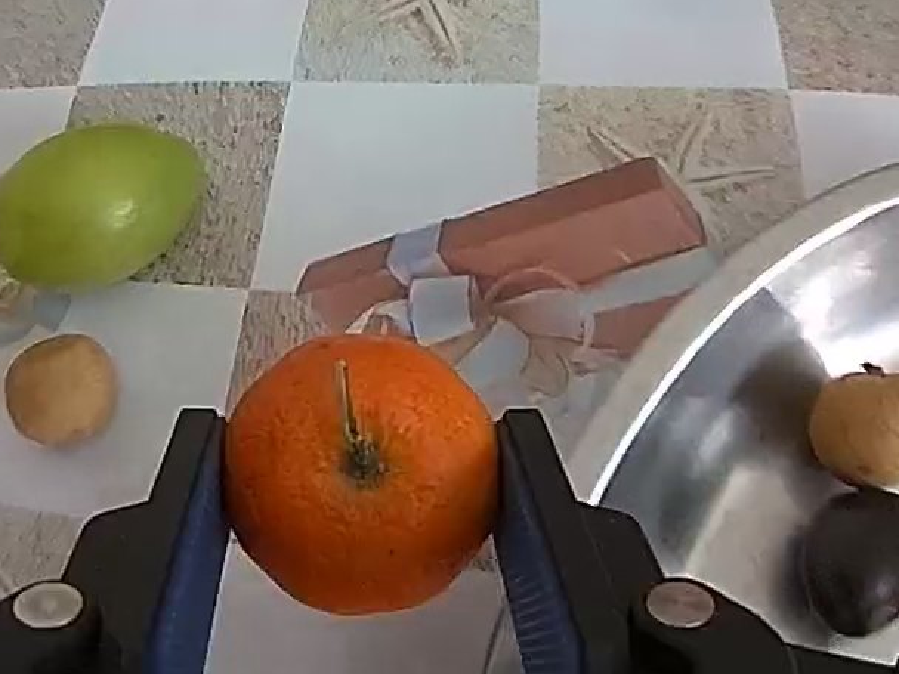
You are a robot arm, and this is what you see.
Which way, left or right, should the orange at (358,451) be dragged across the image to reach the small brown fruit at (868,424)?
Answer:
right
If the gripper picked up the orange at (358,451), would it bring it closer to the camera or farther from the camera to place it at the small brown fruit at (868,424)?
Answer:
farther
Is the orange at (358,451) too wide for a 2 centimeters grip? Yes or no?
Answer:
Yes.
